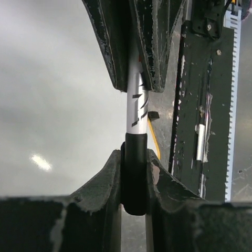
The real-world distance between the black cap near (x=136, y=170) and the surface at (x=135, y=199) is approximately 1.4 cm.
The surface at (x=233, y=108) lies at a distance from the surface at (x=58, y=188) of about 38.0 cm.
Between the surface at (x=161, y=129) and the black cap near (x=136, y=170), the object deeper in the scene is the surface at (x=161, y=129).
